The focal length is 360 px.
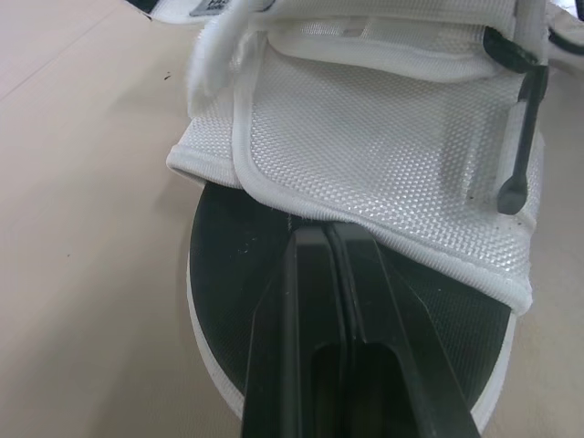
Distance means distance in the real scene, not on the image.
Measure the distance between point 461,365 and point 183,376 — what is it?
2.69 inches

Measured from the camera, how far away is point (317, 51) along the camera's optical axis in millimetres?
107

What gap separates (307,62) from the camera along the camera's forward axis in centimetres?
10.8

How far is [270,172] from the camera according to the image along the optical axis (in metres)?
0.095

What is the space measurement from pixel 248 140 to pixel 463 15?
0.064 meters

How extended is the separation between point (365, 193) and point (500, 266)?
34 mm

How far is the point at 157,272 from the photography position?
0.383 feet

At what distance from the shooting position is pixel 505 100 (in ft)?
0.292

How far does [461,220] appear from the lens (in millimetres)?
82

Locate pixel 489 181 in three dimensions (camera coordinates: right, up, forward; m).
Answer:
(0.046, 0.009, 0.084)

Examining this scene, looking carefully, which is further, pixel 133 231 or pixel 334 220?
pixel 133 231

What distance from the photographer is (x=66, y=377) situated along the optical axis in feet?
0.323

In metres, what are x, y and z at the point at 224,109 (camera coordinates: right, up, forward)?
(-0.021, 0.033, 0.109)

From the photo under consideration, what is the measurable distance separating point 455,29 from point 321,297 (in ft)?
0.258

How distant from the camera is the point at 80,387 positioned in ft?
0.314

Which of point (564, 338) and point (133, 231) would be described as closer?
point (564, 338)

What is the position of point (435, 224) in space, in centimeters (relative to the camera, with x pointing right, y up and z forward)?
(3.3, -0.1, 8.3)

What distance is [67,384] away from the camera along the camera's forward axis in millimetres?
97

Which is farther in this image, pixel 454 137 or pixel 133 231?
pixel 133 231

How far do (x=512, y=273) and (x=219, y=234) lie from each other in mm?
78
